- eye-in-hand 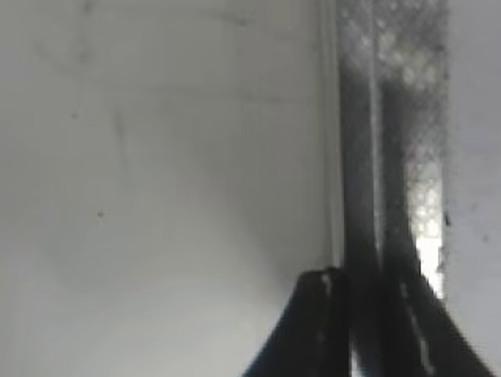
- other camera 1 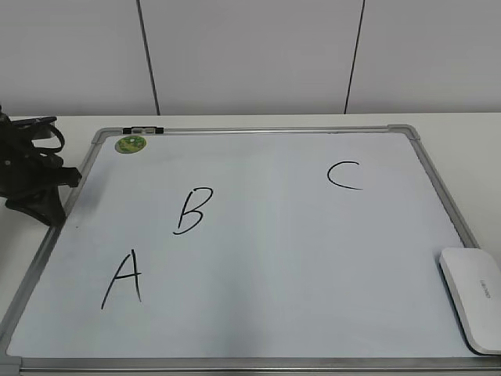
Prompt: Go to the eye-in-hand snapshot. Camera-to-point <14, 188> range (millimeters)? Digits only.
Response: 119

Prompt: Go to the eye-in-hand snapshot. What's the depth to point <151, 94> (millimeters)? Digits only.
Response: 114

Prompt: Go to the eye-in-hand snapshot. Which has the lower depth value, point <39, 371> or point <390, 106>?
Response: point <390, 106>

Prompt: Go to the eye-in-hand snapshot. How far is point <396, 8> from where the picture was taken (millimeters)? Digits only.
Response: 102

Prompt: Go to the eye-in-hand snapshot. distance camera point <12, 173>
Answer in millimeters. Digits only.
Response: 118

